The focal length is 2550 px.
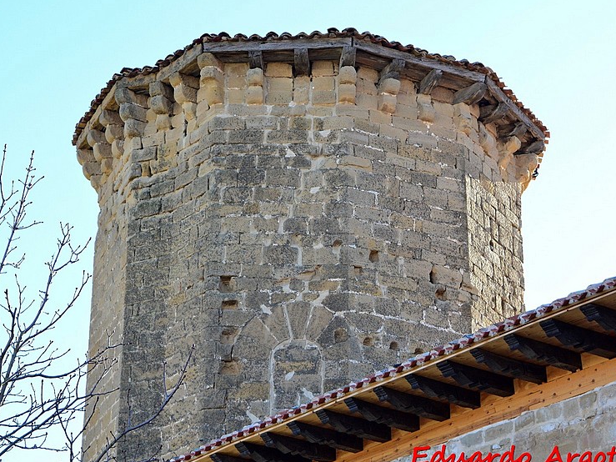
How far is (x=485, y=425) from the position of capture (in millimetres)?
15160

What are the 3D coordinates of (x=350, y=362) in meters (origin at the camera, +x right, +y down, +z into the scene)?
(0.36, 1.12, 21.79)

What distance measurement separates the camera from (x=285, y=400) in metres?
21.6

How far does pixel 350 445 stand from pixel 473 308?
7.28m

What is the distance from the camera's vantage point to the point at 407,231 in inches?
916

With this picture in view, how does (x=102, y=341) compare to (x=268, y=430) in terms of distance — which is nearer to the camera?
(x=268, y=430)

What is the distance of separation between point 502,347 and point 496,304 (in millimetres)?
10000

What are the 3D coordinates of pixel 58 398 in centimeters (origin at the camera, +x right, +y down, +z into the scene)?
(-135, 90, 1376)

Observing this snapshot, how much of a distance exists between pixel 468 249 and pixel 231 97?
2.64 meters

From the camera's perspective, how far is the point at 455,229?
78.0 feet

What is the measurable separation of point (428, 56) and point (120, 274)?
3612 mm

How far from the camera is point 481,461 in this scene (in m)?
14.9

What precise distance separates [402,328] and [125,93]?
13.8ft

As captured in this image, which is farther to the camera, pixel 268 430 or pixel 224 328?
pixel 224 328

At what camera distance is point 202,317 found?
22346 mm

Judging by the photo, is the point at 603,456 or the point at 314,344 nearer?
the point at 603,456

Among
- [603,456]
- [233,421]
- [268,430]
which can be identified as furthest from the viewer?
[233,421]

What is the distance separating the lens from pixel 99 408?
24145 millimetres

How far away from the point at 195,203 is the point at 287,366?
2.33 m

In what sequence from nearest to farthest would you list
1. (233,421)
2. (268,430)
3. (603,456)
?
1. (603,456)
2. (268,430)
3. (233,421)

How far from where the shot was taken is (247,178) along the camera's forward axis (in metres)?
23.3

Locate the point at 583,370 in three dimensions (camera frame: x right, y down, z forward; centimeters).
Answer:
(156, 79, 1446)

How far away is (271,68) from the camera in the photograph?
78.3 feet
